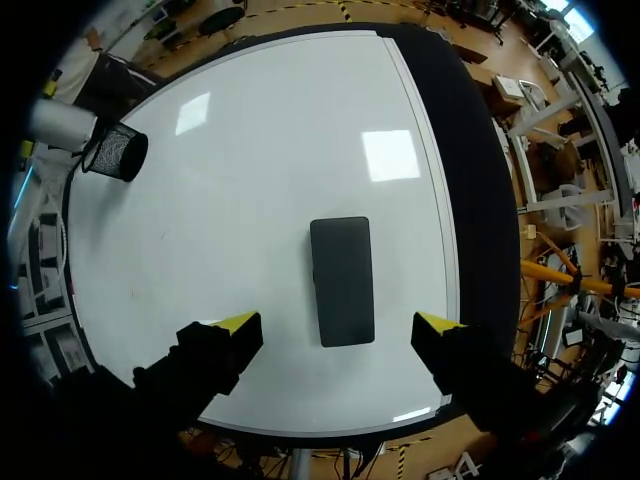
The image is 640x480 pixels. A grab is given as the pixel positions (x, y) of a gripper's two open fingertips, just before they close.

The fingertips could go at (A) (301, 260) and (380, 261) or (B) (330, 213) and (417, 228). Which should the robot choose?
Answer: A

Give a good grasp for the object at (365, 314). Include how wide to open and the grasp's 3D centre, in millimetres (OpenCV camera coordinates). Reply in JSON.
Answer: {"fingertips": [[305, 280], [379, 275]], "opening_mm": 69, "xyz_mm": [9, 35, 192]}

